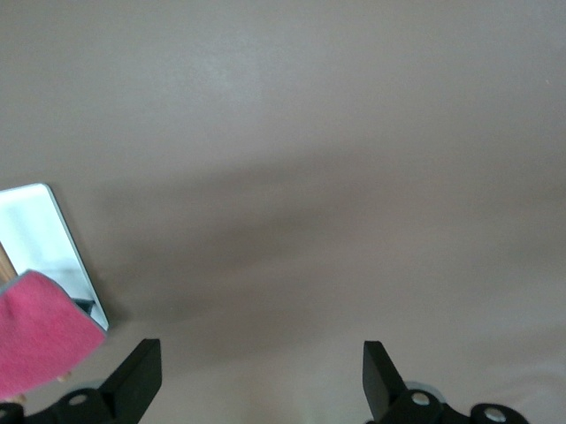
(1) How far the fingers are from the towel at (40, 331), in cm?
Solution: around 36.5 cm
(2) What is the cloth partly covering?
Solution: a flat, shiny, pale panel
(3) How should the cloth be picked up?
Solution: pinch a loose edge and lift gently
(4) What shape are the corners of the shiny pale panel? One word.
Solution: rounded
